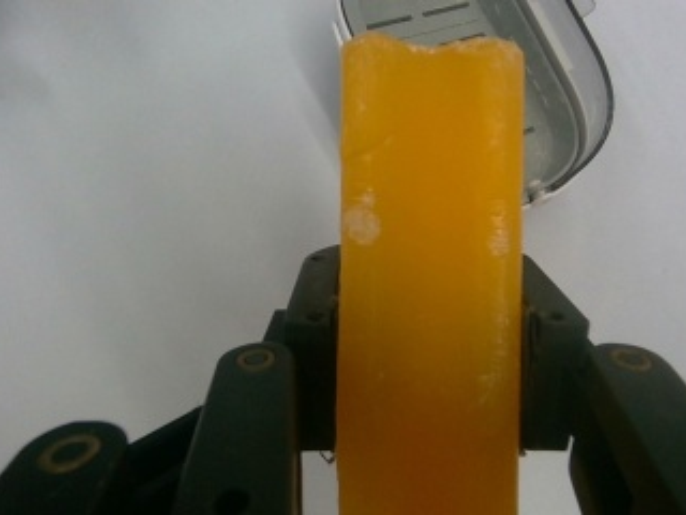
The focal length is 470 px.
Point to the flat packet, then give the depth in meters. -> Not in frame
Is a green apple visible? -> No
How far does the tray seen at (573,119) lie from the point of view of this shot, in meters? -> Approximately 0.180 metres
